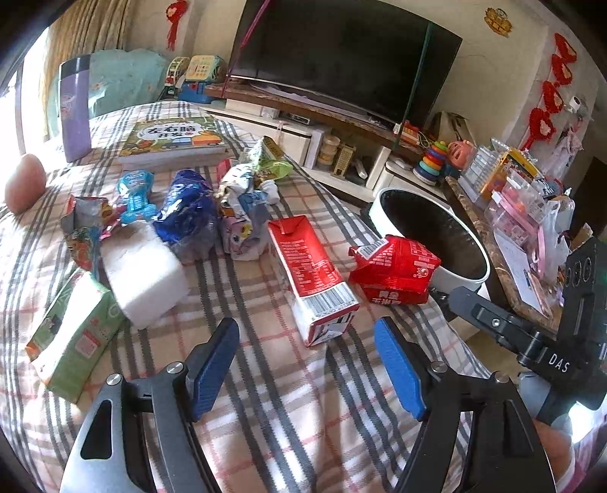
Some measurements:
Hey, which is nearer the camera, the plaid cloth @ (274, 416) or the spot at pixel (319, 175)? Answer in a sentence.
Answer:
The plaid cloth @ (274, 416) is closer to the camera.
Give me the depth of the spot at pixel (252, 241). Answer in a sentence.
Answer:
Its depth is about 20.2 cm.
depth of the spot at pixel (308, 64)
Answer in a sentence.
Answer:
Its depth is about 95.4 cm.
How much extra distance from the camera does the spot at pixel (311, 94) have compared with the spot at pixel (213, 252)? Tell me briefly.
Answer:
Looks like 87.6 cm.
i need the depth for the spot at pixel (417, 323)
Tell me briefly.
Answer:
Roughly 20.9 cm from the viewpoint.
